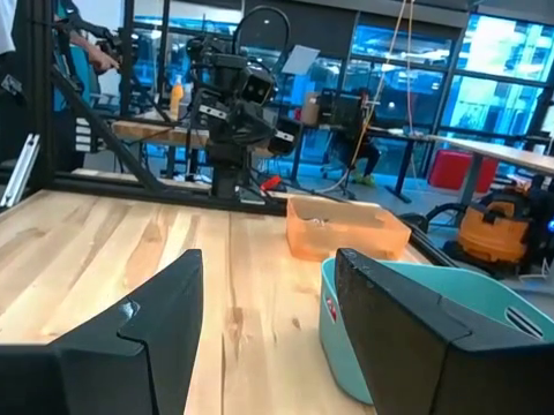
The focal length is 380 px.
> Using the camera on the wrist, should the hand be nudged up or down to point right at the teal basket @ (470, 288)? Use a full sentence.
For the jaws to point directly at the teal basket @ (470, 288), the camera frame direction is down.
> would 110 mm of forward travel leave the gripper short of the teal basket @ (470, 288)
yes
> Tell me the sideways offset of the teal basket @ (470, 288) relative to the end effector. In millimeters, please. Use a full sentence.
The left-right offset of the teal basket @ (470, 288) with respect to the end effector is 245 mm right.
